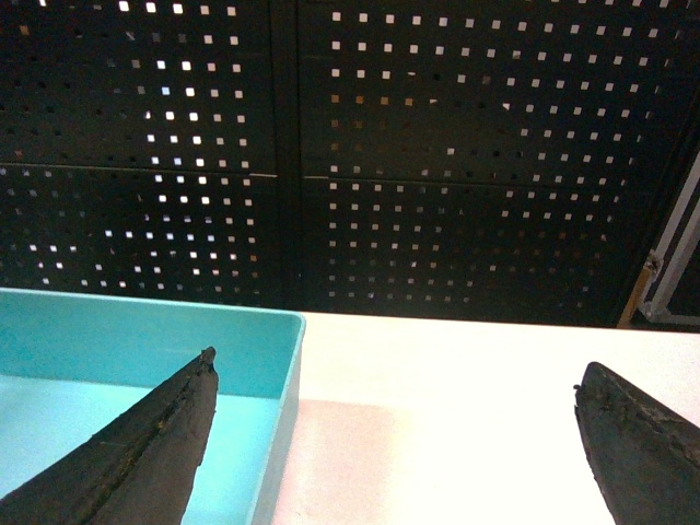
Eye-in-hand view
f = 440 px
Tell me the sideways offset of the blue box relative to the end effector. Measure in millimetres. Count right as positive. -296
The blue box: how far in front of the fingers, along the direction the hand points? Measure in millimetres. 209
